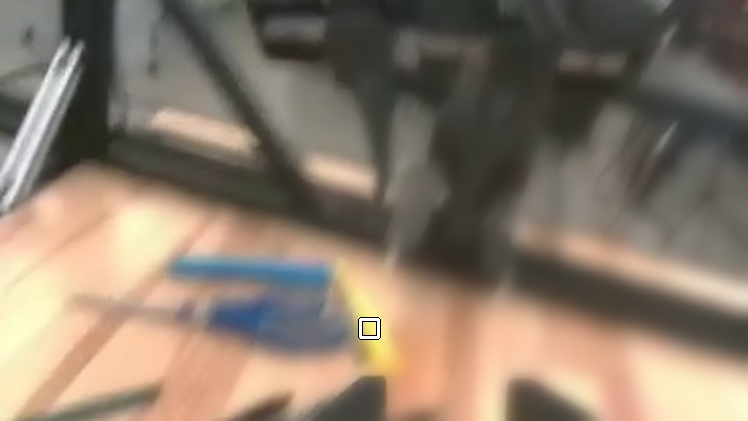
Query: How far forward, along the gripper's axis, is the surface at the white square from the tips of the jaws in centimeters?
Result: 37.3
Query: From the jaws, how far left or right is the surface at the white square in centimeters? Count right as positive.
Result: -2.5
